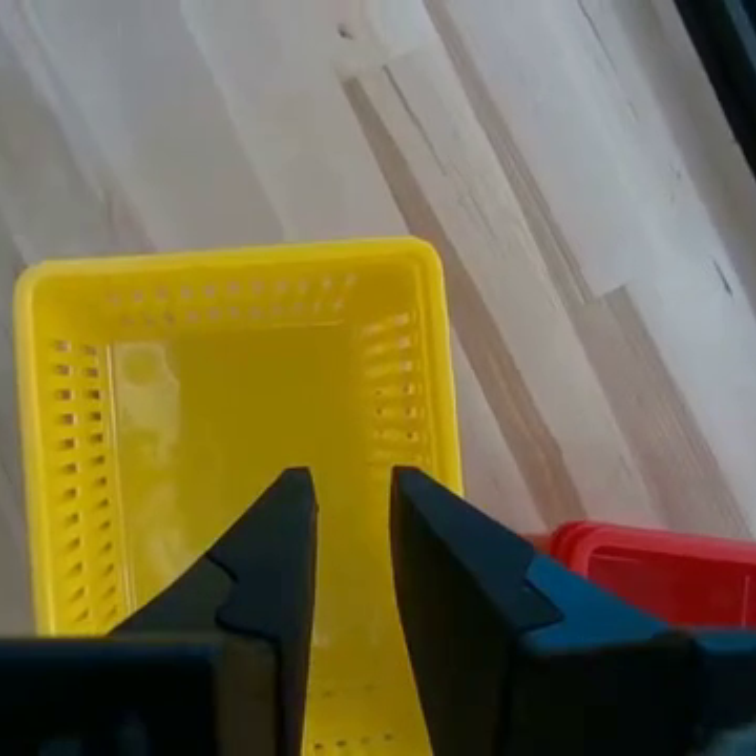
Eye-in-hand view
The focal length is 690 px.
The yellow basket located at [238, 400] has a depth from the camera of 246 mm.
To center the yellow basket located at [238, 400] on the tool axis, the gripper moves 30 mm to the left and 37 mm down.
